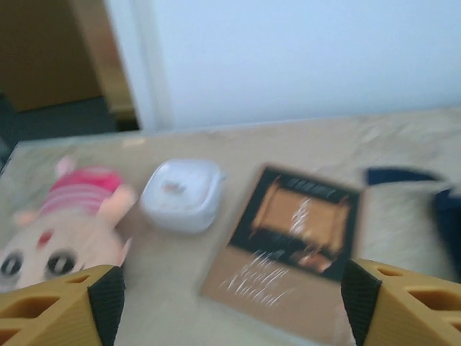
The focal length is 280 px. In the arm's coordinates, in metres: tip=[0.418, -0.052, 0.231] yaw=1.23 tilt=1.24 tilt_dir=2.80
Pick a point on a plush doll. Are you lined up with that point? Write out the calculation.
Plush doll: pixel (64, 223)
Spot straight below the gripper: below the picture
Offset right in the picture: about -0.154 m
Offset up in the picture: about 0.106 m
Picture right, in the arm's axes = (cos(yaw), sin(yaw)) = (cos(1.23), sin(1.23)) = (0.334, 0.942)
Picture up, in the arm's axes = (-sin(yaw), cos(yaw)) = (-0.942, 0.334)
Move = offset right * picture right + offset up * picture up = -0.154 * (0.334, 0.942) + 0.106 * (-0.942, 0.334) = (-0.151, -0.110) m
Target = tip + move = (0.418, -0.052) + (-0.151, -0.110) = (0.267, -0.162) m
Distance to move = sqrt((-0.151)^2 + (-0.110)^2) = 0.187 m
Lined up (within 0.02 m)? 0.187 >= 0.02, so no
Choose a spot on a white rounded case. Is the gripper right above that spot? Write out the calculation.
White rounded case: pixel (181, 194)
Spot straight below the gripper: below the picture
Offset right in the picture: about -0.060 m
Offset up in the picture: about 0.181 m
Picture right, in the arm's axes = (cos(yaw), sin(yaw)) = (cos(1.23), sin(1.23)) = (0.334, 0.942)
Picture up, in the arm's axes = (-sin(yaw), cos(yaw)) = (-0.942, 0.334)
Move = offset right * picture right + offset up * picture up = -0.060 * (0.334, 0.942) + 0.181 * (-0.942, 0.334) = (-0.191, 0.004) m
Target = tip + move = (0.418, -0.052) + (-0.191, 0.004) = (0.227, -0.048) m
Distance to move = sqrt((-0.191)^2 + 0.004^2) = 0.191 m
Lined up (within 0.02 m)? 0.191 >= 0.02, so no
